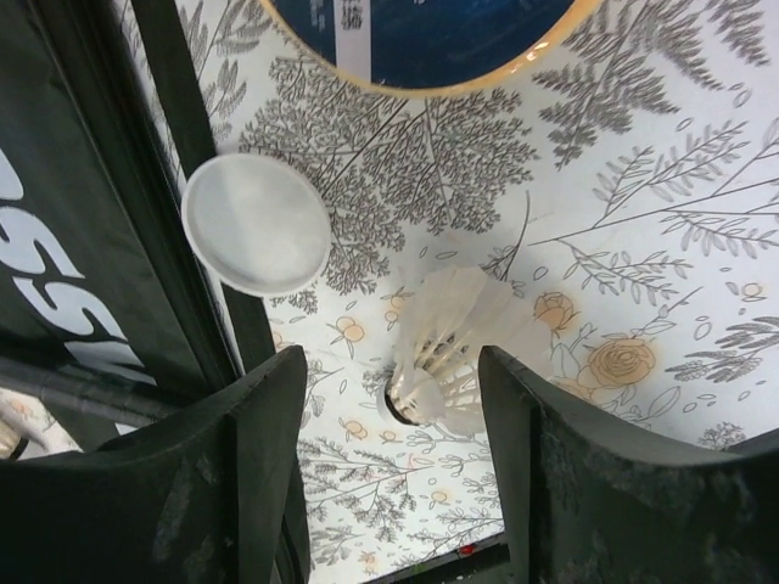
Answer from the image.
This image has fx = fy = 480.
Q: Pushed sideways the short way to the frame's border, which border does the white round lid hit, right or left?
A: Left.
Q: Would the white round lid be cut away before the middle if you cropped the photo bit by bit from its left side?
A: Yes.
